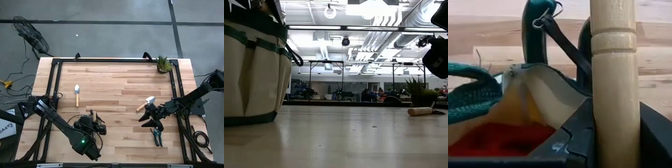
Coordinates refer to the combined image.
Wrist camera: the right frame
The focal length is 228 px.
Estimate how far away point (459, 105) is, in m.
0.13
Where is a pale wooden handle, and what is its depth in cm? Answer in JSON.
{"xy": [614, 75], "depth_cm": 8.1}
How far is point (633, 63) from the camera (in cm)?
8.4
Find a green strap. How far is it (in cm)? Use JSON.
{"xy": [469, 98], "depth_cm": 12.9}
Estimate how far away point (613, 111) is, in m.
0.08
